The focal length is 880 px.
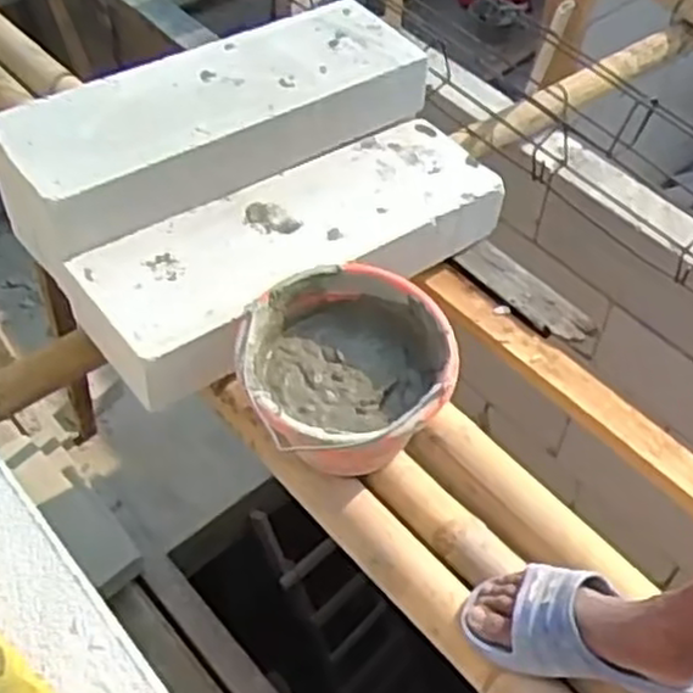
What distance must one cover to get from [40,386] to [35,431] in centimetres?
156.2

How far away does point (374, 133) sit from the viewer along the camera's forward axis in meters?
1.274

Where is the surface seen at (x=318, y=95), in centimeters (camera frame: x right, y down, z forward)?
(-3.7, -33.3, 115.9)

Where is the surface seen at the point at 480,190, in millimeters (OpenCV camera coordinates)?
(188, -219, 1216)

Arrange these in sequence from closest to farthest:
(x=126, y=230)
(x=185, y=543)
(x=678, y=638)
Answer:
(x=678, y=638) → (x=126, y=230) → (x=185, y=543)

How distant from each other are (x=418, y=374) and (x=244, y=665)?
64.50 inches

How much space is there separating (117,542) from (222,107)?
166.5 centimetres

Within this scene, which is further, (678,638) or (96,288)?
(96,288)

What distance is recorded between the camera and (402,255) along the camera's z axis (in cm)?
118.8

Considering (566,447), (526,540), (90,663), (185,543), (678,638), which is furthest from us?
(185,543)

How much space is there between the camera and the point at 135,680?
18.20 inches

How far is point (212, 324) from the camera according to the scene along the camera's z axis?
1.036 meters

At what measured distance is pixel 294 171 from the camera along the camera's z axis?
3.918 feet

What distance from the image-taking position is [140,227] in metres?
1.112

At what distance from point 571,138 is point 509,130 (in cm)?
12.2

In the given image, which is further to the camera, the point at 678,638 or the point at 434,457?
the point at 434,457

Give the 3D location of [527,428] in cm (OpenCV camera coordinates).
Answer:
(44.1, 19.8, 211.5)

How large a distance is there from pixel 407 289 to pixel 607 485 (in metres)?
1.166

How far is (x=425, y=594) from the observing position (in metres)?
0.965

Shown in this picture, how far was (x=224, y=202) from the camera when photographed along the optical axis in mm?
1152

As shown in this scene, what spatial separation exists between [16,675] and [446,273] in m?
0.913

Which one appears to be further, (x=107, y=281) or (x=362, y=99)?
(x=362, y=99)

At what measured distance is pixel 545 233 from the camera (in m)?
1.609
